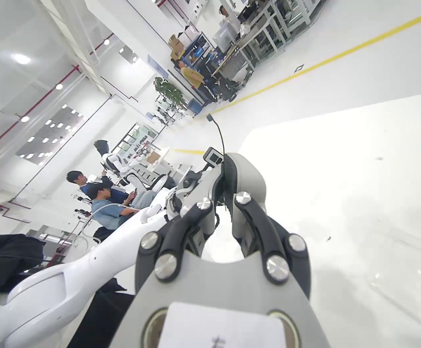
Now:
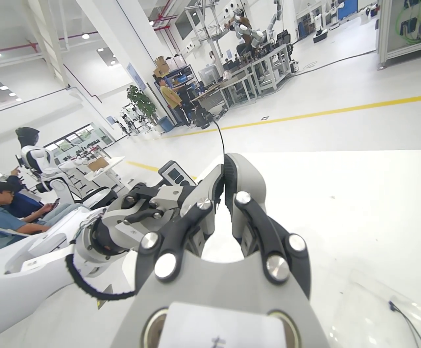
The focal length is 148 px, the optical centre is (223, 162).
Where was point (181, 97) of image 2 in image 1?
[202, 73]
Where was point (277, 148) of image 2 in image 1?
[318, 103]
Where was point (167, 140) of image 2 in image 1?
[200, 122]
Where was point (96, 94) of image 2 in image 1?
[131, 95]
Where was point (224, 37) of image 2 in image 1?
out of view
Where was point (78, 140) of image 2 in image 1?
[132, 140]
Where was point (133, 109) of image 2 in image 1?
[164, 100]
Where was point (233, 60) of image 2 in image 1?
[248, 5]
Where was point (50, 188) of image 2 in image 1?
[128, 182]
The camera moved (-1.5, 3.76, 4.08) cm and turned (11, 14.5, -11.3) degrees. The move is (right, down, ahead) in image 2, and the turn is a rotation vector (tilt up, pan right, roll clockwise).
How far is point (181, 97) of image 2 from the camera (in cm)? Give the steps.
In image 1: (202, 73)
Lens distortion: small
With the camera's turn undone = (202, 73) rotated by (-11, -14.5, 11.3) degrees = (181, 99)
Shift in y = 99 - 97 = 2 px, too small to triangulate
Depth ~ 416.2 cm
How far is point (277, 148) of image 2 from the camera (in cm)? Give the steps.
In image 1: (318, 103)
Lens distortion: small
With the camera's turn undone = (318, 103) rotated by (-11, -14.5, 11.3) degrees = (274, 152)
Shift in y = 152 - 148 = 4 px, too small to triangulate
Depth ~ 178.5 cm
